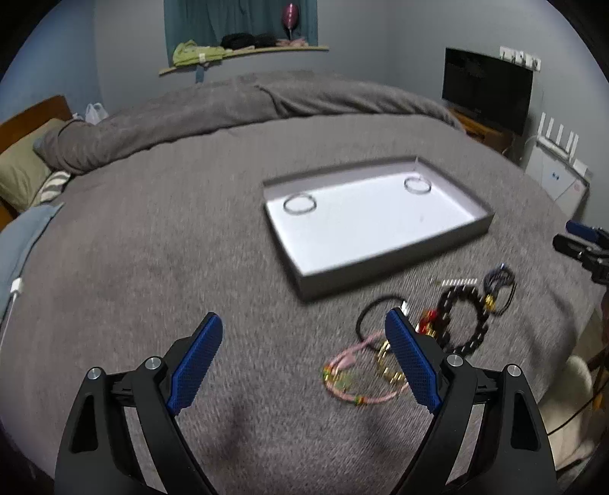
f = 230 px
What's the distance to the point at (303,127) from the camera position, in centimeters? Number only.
61.3
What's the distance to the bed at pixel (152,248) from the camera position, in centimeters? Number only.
29.2
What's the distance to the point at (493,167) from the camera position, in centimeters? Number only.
42.7
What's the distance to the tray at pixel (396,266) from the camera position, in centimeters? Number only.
22.7
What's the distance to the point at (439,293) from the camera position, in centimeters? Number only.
20.7
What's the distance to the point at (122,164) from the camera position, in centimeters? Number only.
58.3
